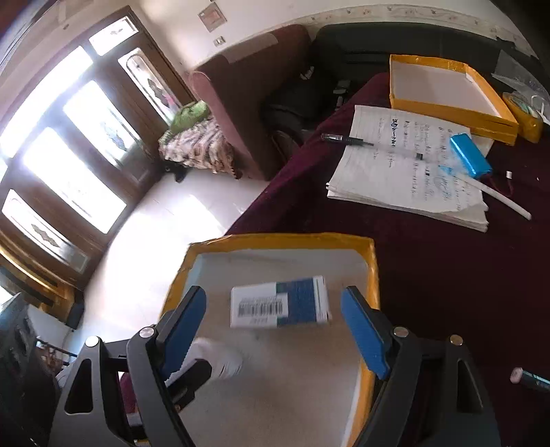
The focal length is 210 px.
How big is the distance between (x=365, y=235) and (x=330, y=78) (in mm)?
1319

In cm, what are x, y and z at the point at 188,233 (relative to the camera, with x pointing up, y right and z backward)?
(-2.0, -67.8, -158.2)

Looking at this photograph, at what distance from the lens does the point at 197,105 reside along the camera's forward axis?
1920 mm

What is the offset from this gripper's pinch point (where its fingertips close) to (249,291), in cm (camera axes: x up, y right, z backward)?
(-1.2, -2.1, -3.5)

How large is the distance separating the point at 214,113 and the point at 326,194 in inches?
43.81

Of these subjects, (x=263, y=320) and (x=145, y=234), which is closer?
(x=263, y=320)

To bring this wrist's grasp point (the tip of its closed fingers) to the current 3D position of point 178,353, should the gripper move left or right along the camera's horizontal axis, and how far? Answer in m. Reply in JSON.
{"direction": "left", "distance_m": 0.041}

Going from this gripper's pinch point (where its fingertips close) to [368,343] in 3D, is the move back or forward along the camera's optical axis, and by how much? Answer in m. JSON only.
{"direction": "back", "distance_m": 0.055}

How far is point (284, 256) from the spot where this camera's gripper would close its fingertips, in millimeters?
52

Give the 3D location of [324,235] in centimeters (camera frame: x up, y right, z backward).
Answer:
(-0.3, 3.8, -15.7)

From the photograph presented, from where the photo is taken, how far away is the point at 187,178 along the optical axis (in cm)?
208.1

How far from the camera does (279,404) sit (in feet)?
0.436

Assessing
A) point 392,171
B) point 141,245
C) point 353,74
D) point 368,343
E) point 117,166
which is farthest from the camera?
point 117,166

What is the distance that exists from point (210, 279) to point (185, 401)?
0.463 feet

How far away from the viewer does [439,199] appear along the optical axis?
0.168 metres

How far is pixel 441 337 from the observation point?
114 mm

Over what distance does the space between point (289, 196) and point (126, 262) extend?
2.249 m

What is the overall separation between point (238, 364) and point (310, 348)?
0.216 feet

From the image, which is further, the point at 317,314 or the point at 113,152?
the point at 113,152

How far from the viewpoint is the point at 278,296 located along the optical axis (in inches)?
6.06

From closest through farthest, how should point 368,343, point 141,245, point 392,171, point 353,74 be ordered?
point 368,343, point 392,171, point 353,74, point 141,245

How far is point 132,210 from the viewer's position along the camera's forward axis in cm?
239.4

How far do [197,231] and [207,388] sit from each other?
1.493m

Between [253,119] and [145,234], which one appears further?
[145,234]

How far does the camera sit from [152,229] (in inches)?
74.15

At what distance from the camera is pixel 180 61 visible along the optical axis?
6.359 feet

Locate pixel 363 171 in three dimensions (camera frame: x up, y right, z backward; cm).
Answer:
(7.1, 10.5, -22.6)
